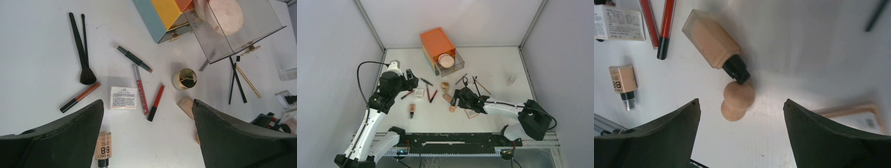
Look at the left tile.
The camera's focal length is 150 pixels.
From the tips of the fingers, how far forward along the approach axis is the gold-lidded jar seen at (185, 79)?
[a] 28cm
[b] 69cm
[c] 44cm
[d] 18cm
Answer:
[d]
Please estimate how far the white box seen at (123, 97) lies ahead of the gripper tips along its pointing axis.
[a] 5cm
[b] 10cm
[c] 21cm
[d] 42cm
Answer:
[b]
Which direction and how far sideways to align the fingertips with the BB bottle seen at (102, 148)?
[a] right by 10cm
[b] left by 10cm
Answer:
[b]
